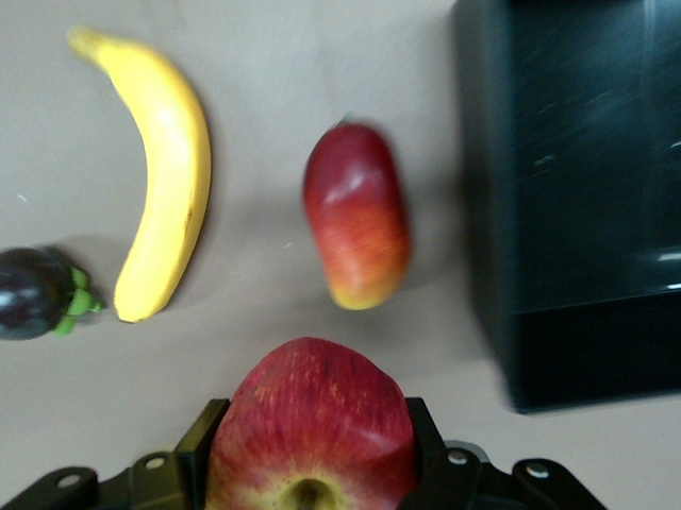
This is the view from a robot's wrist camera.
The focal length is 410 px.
### Need to know the nearer one: the apple seen at 311,425 or the box seen at 575,190.
apple

### the red-yellow mango seen at 358,213 how wide
(in centimeters) Round it. Just the number.
6

### What's the camera's distance to the red-yellow mango seen at 358,213 (centimeters)? Round it. Just the number.
24

### What's the z-distance of the banana seen at 161,170 from the camera (centimeters)? Round it. Just the number.
25

### The red-yellow mango seen at 358,213: how long (centimeters)? Round it. Just the number.
12

### distance from the apple seen at 311,425 to the banana seen at 161,170 (centimeters)? Round it. Just the number.
19

